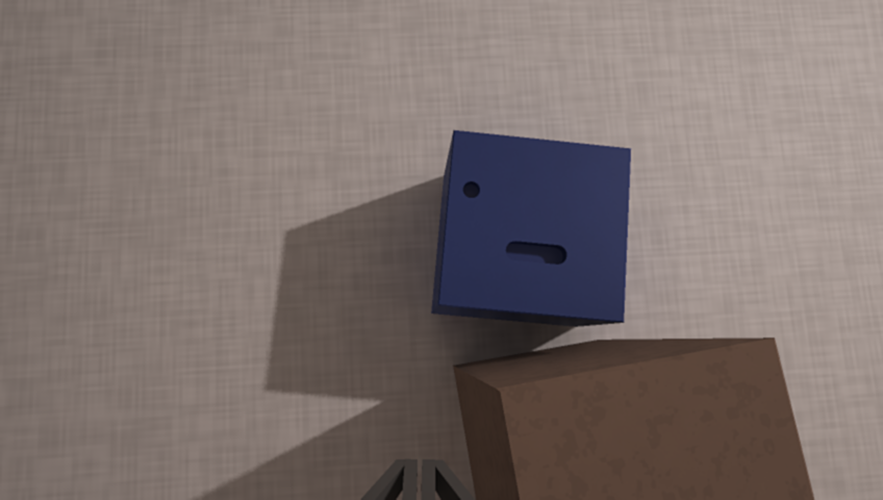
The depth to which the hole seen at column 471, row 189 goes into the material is 4 millimeters.
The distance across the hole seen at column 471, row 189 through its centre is 6 millimeters.
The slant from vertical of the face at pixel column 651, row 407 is 90°.
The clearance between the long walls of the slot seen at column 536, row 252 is 7 millimeters.
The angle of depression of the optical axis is 81°.
